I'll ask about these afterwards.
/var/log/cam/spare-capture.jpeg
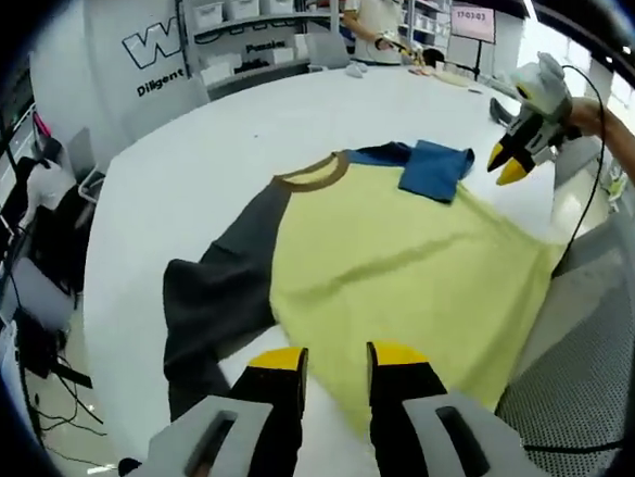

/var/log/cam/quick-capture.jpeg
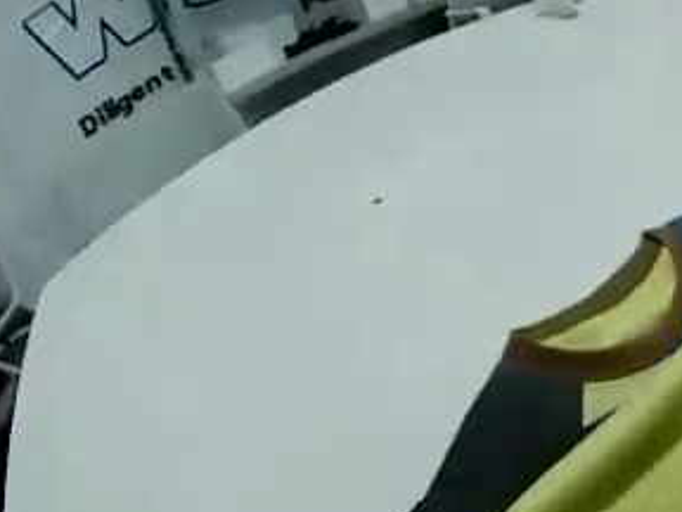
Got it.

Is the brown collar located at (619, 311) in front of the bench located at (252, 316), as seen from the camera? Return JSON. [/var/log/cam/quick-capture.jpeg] {"answer": true}
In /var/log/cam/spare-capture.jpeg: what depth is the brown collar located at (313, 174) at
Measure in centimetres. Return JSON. {"answer_cm": 35.6}
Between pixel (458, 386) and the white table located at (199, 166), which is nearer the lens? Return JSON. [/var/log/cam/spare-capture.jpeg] {"answer": "pixel (458, 386)"}
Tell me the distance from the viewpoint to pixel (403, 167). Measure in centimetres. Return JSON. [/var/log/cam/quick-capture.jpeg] {"answer_cm": 51.1}
